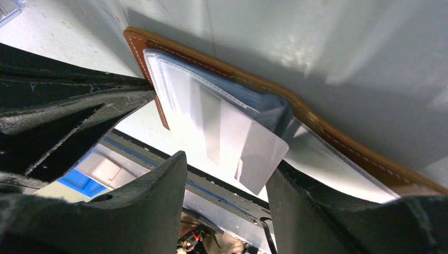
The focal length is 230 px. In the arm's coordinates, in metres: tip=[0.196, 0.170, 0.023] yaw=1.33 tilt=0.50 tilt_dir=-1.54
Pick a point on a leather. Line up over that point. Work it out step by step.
Leather: at (405, 182)
Where the gripper would land: (225, 154)
Gap right in the picture ≈ 0.085 m
Gap up in the picture ≈ 0.039 m (measured in the arm's xy plane; from this camera angle, the point appears below the landing spot)
Picture right, in the arm's axes = (cos(yaw), sin(yaw)) = (cos(1.33), sin(1.33)) = (0.238, 0.971)
Picture up, in the arm's axes = (-sin(yaw), cos(yaw)) = (-0.971, 0.238)
Move = gap right × picture right + gap up × picture up = 0.085 × (0.238, 0.971) + 0.039 × (-0.971, 0.238) = (-0.018, 0.092) m
Target = tip + move = (0.196, 0.170) + (-0.018, 0.092) = (0.178, 0.262) m
Distance to move = √((-0.018)² + 0.092²) = 0.094 m
Already lined up (within 0.02 m)? 0.094 ≥ 0.02, so no
